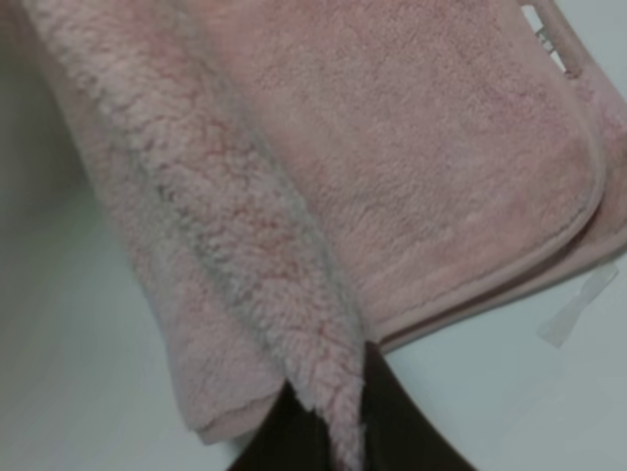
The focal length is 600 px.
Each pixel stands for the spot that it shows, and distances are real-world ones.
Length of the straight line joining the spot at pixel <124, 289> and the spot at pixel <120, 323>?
1.3cm
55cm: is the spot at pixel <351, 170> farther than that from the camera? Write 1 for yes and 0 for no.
0
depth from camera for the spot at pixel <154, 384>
23.8cm
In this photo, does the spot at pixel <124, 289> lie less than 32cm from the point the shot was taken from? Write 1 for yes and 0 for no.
1
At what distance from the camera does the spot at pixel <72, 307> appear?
24.1cm
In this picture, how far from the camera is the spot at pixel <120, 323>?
24.0cm
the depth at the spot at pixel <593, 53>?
25.0cm
